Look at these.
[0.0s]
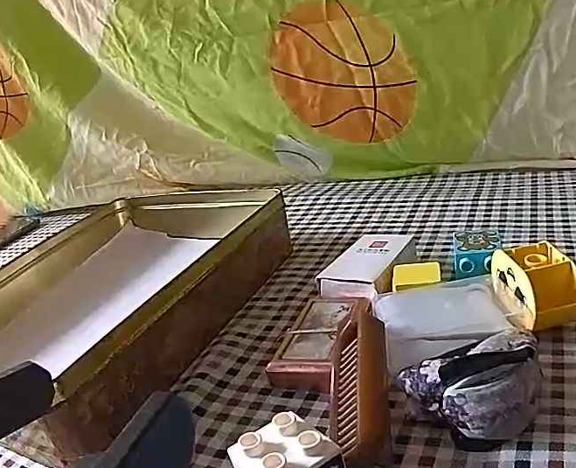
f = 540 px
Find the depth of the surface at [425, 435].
225 mm
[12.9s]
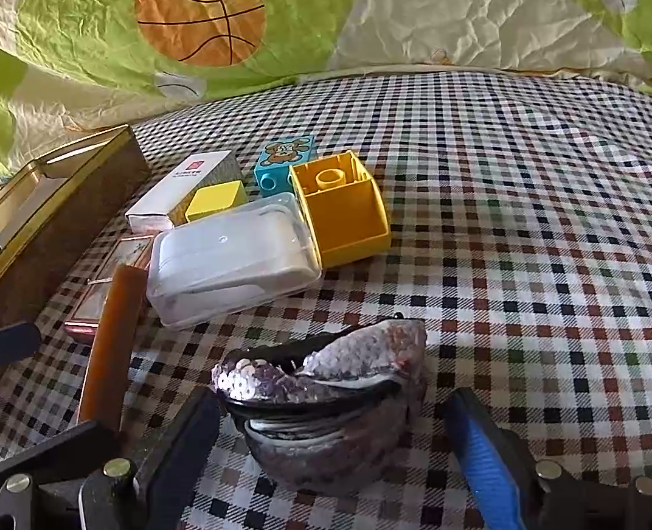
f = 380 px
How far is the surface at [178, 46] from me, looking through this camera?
364 mm
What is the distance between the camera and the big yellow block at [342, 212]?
154 mm
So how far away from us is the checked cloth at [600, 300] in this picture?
135 mm
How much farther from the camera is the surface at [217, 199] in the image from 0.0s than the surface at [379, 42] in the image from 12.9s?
133 mm
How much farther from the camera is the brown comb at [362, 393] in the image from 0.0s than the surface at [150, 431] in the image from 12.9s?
92 mm
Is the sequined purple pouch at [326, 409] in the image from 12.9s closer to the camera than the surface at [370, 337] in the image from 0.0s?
Yes
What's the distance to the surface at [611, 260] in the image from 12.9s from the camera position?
149 mm
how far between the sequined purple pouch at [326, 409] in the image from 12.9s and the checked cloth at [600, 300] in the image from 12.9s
132 mm
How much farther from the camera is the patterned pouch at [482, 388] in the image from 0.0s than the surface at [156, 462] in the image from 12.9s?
131 mm
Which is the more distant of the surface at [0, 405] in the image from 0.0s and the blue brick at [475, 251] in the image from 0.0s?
The blue brick at [475, 251] in the image from 0.0s
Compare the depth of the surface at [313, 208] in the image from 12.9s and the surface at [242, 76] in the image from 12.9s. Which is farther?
The surface at [242, 76] in the image from 12.9s
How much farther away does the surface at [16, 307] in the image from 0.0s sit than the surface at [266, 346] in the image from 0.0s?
91 mm
